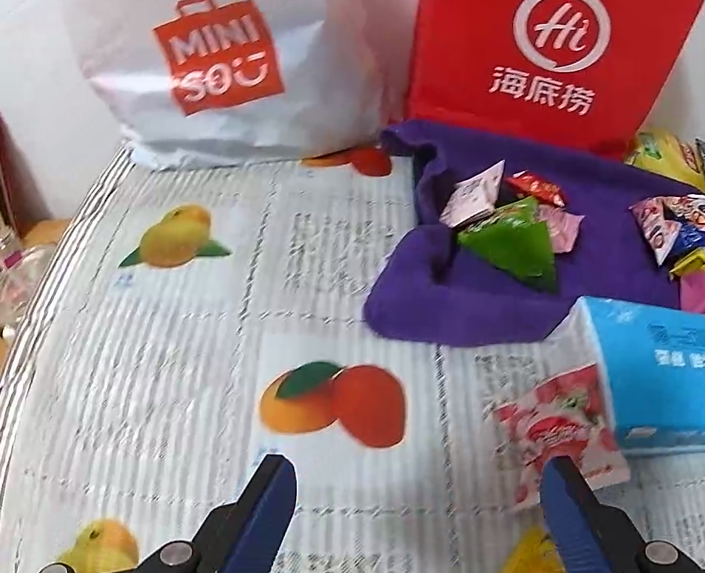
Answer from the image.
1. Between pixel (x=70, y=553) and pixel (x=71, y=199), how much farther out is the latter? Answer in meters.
0.422 m
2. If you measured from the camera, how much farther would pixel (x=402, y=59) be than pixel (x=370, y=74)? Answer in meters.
0.080 m
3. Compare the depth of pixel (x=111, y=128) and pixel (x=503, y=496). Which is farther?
pixel (x=111, y=128)
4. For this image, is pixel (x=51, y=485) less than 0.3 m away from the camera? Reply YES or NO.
YES
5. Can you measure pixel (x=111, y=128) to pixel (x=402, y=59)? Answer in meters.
0.381 m
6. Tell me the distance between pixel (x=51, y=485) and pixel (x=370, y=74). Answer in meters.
0.384 m
